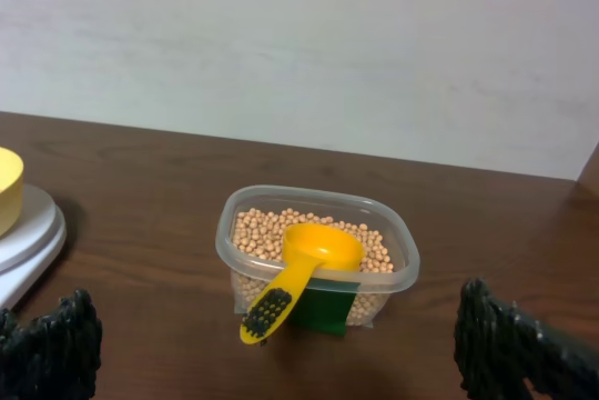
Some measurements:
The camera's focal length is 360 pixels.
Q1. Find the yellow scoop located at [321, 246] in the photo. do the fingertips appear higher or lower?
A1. lower

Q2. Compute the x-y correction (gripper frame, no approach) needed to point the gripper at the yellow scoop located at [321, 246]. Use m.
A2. right 0.044m, down 0.096m

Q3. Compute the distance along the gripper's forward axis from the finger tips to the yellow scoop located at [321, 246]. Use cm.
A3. about 19.6cm

